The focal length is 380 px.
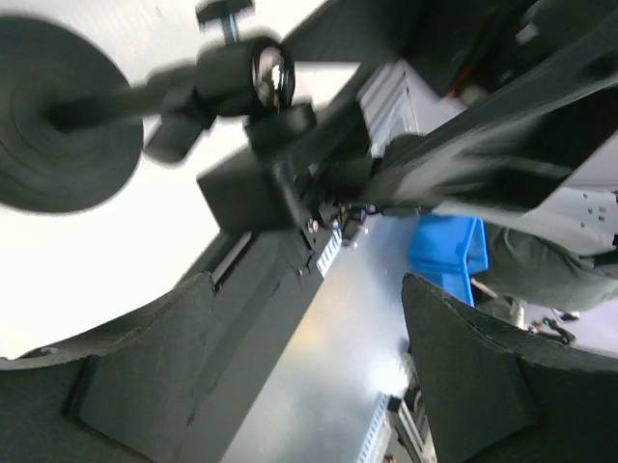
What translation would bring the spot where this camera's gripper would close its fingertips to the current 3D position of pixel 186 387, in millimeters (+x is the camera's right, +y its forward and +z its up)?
(-36, -36, -28)

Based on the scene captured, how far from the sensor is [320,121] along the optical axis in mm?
139

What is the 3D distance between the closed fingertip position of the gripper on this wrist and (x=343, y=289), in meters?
0.406

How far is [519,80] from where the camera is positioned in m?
0.127

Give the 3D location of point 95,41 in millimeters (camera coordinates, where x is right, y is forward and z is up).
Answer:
(-140, 243, 127)

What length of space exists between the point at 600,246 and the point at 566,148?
348 millimetres

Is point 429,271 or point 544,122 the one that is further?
point 429,271

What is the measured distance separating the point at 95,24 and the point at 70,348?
249 millimetres

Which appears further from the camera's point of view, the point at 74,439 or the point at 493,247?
the point at 493,247

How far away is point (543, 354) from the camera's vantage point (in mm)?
69

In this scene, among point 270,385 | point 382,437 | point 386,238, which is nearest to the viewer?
point 270,385

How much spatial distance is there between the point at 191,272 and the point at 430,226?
0.561 metres

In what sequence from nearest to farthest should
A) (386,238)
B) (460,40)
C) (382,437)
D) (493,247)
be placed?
1. (460,40)
2. (386,238)
3. (382,437)
4. (493,247)

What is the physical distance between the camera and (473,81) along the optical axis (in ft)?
0.636

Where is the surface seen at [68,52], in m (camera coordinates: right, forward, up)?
(-0.143, 0.221, 0.109)

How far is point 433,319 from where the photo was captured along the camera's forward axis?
4.25 inches

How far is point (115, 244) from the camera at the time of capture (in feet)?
0.877

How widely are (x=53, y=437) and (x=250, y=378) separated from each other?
13.94 inches

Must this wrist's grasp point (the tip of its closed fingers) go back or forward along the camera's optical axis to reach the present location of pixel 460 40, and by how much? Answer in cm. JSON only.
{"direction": "forward", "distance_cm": 3.5}

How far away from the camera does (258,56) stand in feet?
0.412

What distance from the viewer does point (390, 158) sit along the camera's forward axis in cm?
42.3

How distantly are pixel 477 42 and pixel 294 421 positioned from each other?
44.5 cm

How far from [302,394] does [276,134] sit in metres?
0.425

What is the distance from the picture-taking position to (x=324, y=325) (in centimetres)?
51.4

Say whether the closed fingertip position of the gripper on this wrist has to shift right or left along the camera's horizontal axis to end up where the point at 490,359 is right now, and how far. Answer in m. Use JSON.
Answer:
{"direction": "right", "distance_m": 0.037}

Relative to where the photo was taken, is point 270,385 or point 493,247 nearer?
point 270,385

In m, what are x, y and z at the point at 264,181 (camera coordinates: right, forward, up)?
(-0.014, 0.114, 0.017)
